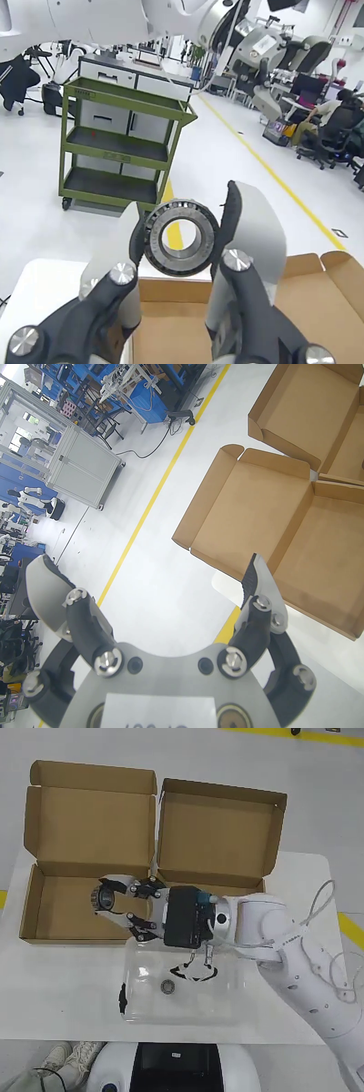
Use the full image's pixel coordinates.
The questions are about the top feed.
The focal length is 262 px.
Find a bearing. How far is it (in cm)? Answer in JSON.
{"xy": [181, 264], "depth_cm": 11.8}
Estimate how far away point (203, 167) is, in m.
2.670
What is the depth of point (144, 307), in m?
0.540
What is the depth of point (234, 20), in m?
0.315
